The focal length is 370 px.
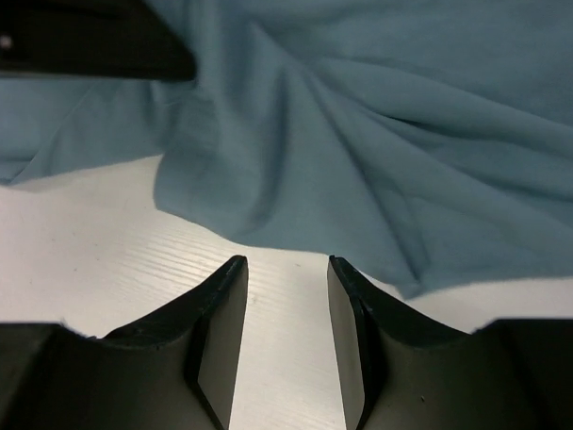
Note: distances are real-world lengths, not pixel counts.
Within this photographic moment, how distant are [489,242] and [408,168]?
0.059 metres

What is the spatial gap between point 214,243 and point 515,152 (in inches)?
6.89

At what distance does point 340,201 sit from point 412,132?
5.3 centimetres

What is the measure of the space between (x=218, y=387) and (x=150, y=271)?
166 millimetres

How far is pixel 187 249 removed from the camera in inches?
9.21

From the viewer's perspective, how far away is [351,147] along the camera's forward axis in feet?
0.666

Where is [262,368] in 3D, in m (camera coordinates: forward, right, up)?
(0.238, -0.015, -0.098)

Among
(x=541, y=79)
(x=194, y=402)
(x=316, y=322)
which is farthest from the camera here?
(x=316, y=322)

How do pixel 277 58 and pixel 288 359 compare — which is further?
pixel 288 359

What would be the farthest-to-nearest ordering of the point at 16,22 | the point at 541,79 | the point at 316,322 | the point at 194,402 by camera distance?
the point at 316,322, the point at 541,79, the point at 16,22, the point at 194,402

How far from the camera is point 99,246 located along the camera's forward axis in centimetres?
24.6

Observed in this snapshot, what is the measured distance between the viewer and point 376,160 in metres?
0.201

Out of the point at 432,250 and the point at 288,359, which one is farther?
the point at 288,359

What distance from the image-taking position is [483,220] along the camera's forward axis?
0.197m

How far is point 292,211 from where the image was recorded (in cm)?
21.4

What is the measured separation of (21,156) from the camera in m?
0.244

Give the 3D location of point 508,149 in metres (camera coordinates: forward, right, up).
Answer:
(0.189, 0.114, 0.034)

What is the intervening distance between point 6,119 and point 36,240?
83mm

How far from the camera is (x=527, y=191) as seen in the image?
19.2 centimetres

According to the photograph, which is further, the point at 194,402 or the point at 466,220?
the point at 466,220

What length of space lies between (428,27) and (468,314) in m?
0.156

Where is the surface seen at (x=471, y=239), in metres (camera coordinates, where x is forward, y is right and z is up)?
(0.200, 0.100, -0.013)

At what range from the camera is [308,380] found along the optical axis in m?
0.234
